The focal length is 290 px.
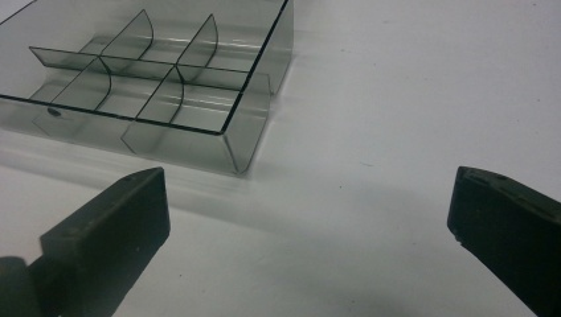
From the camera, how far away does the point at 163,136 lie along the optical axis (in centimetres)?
13.2

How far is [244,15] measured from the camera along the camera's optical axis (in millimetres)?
212

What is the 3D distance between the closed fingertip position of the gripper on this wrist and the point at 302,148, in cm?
5.7

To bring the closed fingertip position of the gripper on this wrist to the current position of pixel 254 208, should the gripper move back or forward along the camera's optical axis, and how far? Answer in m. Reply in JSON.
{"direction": "forward", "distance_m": 0.036}

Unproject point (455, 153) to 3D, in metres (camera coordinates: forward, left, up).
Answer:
(0.159, -0.098, 0.002)

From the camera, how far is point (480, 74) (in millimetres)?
193

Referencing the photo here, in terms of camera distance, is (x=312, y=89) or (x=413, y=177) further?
(x=312, y=89)

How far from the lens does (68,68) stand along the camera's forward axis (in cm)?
21.2

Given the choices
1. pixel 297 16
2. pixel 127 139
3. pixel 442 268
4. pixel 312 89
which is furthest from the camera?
pixel 297 16

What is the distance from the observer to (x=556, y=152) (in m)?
0.155

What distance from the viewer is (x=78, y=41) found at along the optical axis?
9.37 inches

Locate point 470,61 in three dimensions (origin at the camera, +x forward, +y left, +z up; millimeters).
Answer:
(202, -134, 68)

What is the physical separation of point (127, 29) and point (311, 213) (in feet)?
0.618

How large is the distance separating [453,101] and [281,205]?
0.129 metres

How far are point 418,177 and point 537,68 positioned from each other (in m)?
0.130

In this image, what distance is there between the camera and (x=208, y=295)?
126mm

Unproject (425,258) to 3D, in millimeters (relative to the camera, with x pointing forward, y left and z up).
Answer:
(129, -65, -45)

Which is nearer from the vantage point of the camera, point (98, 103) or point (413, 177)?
point (413, 177)

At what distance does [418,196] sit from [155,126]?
0.131 meters

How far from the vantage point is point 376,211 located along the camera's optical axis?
0.469 ft

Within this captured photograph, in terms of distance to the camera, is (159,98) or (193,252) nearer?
(193,252)

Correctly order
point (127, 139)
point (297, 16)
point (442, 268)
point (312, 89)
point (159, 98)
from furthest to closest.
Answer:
1. point (297, 16)
2. point (312, 89)
3. point (159, 98)
4. point (127, 139)
5. point (442, 268)

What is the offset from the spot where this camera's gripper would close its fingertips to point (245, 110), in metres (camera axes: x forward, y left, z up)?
(0.026, 0.025, 0.030)

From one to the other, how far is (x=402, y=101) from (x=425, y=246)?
94mm

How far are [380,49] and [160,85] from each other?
0.158m

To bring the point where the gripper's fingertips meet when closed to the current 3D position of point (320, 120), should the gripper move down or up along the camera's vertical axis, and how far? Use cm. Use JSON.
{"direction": "up", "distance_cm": 3.0}

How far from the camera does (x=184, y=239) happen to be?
0.464 feet
